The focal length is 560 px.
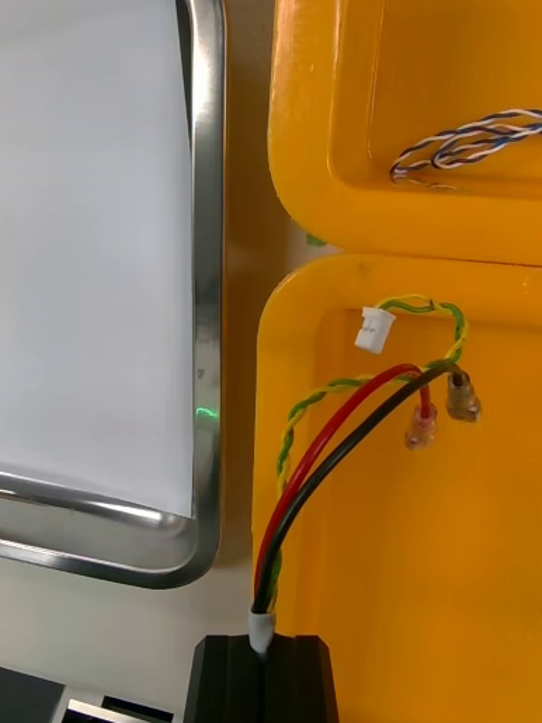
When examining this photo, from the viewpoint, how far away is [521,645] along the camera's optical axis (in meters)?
0.25

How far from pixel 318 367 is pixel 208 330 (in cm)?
5.5

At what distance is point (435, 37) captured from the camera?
0.18 meters

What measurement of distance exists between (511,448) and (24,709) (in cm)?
62.4

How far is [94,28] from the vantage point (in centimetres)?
19.5

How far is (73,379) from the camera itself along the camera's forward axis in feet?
0.83

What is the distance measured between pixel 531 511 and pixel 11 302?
241 mm

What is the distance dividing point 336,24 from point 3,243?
0.561 feet

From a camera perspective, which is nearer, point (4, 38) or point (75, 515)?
point (4, 38)

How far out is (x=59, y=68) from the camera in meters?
0.20

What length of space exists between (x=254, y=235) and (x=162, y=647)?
23.5cm

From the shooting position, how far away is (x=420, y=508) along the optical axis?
0.24 meters

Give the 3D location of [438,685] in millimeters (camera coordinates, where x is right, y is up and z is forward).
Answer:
(82, -159, 263)

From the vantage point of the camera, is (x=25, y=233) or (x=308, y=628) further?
(x=308, y=628)

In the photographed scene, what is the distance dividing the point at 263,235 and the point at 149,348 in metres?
0.07

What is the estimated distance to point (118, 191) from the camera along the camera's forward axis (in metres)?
0.22

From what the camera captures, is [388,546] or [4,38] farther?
[388,546]

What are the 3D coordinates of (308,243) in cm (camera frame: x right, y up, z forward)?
(1.4, 4.5, 21.6)

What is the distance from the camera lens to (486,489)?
0.23 metres

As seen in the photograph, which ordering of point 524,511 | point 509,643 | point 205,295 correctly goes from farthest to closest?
point 509,643
point 524,511
point 205,295

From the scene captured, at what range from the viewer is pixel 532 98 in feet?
0.59

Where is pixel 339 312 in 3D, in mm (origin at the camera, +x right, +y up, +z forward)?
(19, 13, 155)

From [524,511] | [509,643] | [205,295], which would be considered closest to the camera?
[205,295]
